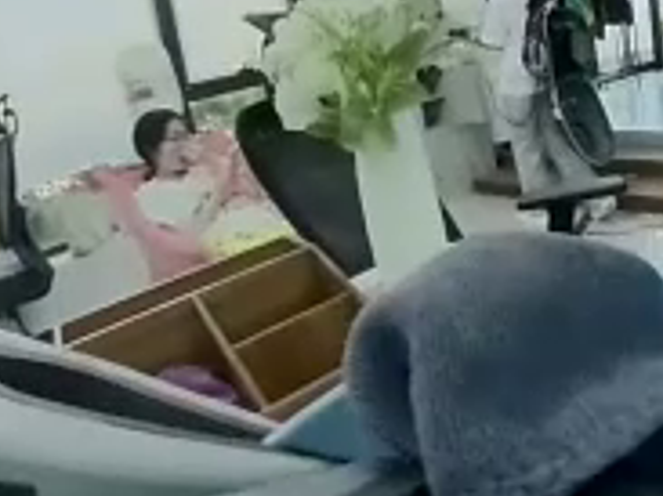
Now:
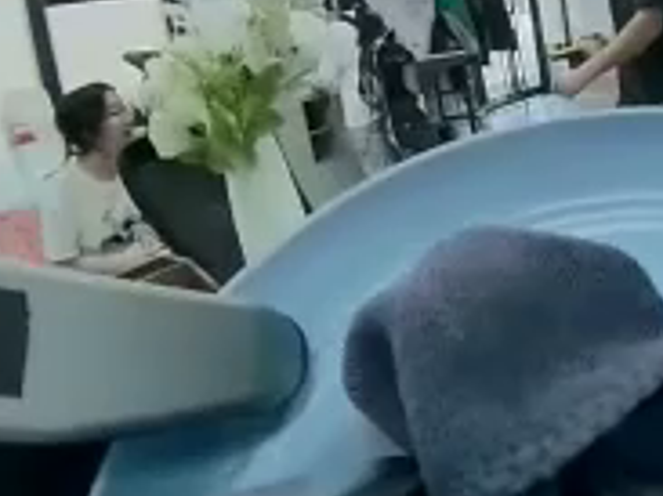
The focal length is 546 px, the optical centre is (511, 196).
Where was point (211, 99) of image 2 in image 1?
[346, 67]
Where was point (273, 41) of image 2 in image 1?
[415, 5]
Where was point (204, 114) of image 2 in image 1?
[338, 83]
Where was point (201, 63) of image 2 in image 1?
[338, 26]
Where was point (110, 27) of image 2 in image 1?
out of view
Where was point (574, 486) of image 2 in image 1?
on the gripper
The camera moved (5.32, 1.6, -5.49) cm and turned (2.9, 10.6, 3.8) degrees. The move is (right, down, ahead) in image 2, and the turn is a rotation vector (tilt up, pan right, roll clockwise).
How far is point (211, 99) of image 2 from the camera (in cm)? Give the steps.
In image 1: (346, 67)
Lens distortion: too large to triangulate
Depth ≈ 42.0 cm
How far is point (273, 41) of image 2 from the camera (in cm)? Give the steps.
In image 1: (415, 5)
Lens distortion: too large to triangulate
Depth ≈ 45.9 cm
